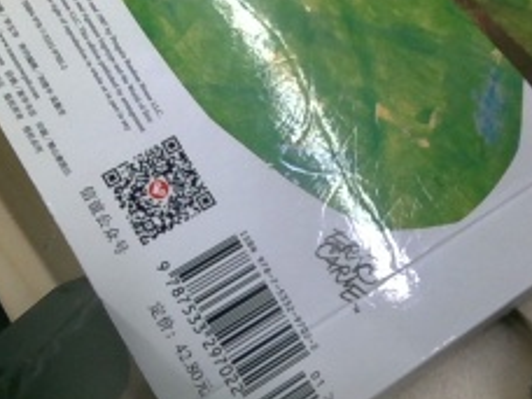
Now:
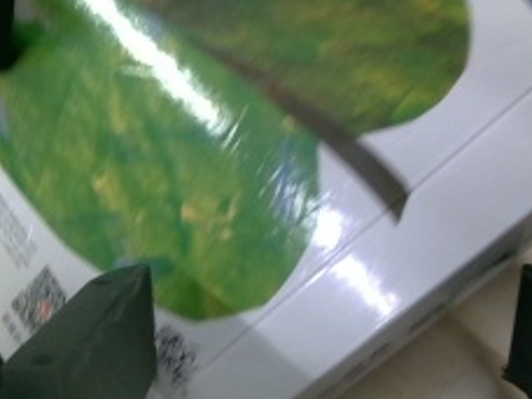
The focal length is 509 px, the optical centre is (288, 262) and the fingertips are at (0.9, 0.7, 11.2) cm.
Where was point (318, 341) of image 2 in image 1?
[507, 270]
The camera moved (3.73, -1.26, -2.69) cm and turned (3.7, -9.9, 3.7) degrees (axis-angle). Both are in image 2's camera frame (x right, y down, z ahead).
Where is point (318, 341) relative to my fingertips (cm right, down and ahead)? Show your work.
In image 1: (507, 270)
Lens distortion: small
With the camera's turn undone = (507, 270) rotated by (-3.7, 9.9, -3.7) degrees = (623, 287)
Shift in x = 623 − 318 = 305 px
Pixels from centre = 623 − 288 = 335 px
Depth = (focal length × move right − pixels from centre × move ahead) ÷ shift = (509 × 3.73 − 335 × (-2.69)) ÷ 305 = (1898.57 − (-901.15)) ÷ 305 = 2799.72 ÷ 305 = 9.2 cm
Right of the camera = (x − centre x) × depth ÷ focal length = (318 − 288) × 9.2 ÷ 509 = 0.5 cm
Down from the camera = (y − centre y) × depth ÷ focal length = (341 − 262) × 9.2 ÷ 509 = 1.4 cm
From the fingertips = (right, down, depth) − fingertips = (0.5, 1.4, 9.2) − (0.9, 0.7, 11.2) = (-0.4, 0.7, -2.0) cm
Between the fingers? yes
